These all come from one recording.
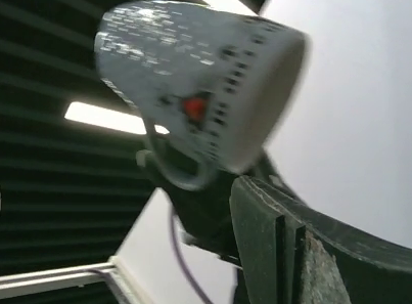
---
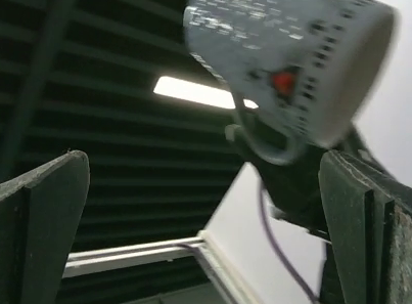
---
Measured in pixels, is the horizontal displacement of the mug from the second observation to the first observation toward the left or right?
left
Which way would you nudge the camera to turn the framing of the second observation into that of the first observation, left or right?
right
